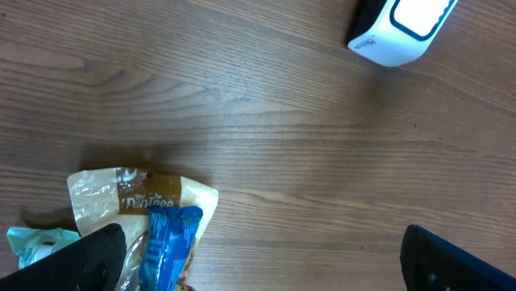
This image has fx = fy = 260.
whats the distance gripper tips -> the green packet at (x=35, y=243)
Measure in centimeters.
28.4
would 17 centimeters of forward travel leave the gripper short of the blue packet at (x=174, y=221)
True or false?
false
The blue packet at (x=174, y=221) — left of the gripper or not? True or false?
true
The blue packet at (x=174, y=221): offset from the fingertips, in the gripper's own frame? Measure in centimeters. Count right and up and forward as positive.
[-8.5, -11.3, 13.3]
